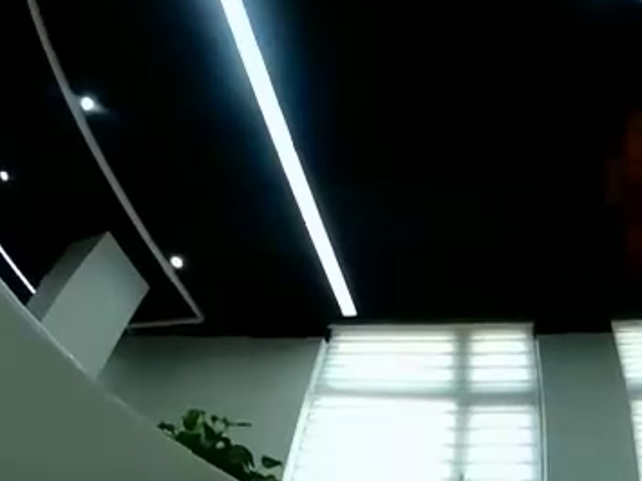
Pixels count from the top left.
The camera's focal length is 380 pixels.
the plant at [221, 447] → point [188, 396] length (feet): 8.6
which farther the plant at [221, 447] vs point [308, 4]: point [308, 4]
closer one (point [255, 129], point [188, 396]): point [255, 129]
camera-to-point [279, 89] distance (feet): 6.6
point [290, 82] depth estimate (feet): 7.6
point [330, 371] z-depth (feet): 9.9
